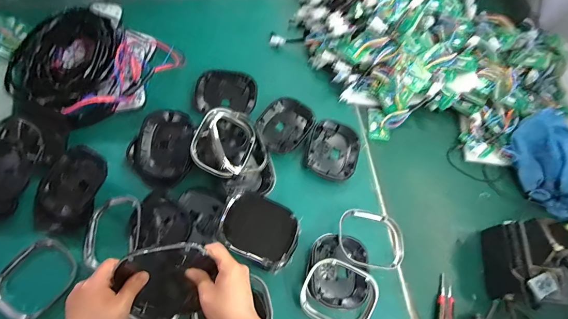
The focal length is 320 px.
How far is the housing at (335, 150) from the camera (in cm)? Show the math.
Edges: (342, 123), (324, 178)
Actual span ~ 13.1 cm
Apparent span = sqrt((342 - 324)**2 + (178 - 123)**2) = 58 px
Depth = focal length * actual span / apparent span = 320 * 13.1 / 58 = 72.3 cm
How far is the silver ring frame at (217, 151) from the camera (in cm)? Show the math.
Edges: (238, 112), (209, 173)
Actual span ~ 14.6 cm
Apparent span = sqrt((238 - 209)**2 + (173 - 112)**2) = 68 px
Depth = focal length * actual span / apparent span = 320 * 14.6 / 68 = 68.7 cm
